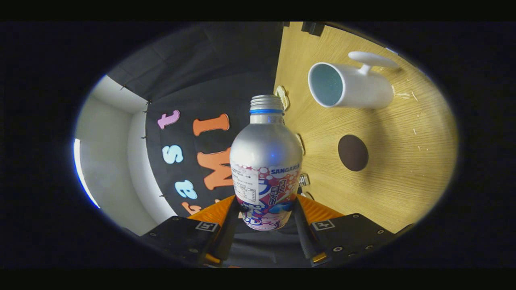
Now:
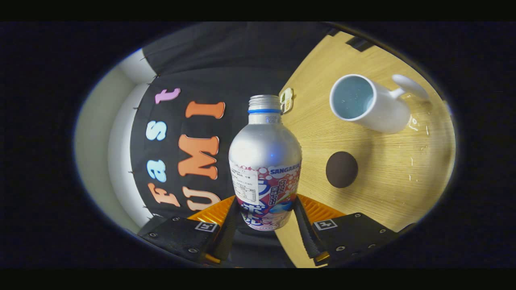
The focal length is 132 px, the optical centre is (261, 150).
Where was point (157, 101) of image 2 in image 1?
[162, 127]
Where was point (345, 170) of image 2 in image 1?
[356, 152]
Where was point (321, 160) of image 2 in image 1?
[332, 147]
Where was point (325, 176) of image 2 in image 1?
[341, 162]
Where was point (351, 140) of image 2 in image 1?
[351, 122]
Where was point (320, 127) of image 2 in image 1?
[321, 116]
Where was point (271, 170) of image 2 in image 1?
moved
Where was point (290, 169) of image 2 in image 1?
moved
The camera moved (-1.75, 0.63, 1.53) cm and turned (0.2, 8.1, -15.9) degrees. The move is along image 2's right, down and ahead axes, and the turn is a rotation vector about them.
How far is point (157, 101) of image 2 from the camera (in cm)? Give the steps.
Match in image 1: (162, 127)
Lens distortion: too large to triangulate
Depth ~ 60.1 cm
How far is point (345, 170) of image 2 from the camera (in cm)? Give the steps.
Match in image 1: (356, 152)
Lens distortion: too large to triangulate
Depth ~ 19.3 cm
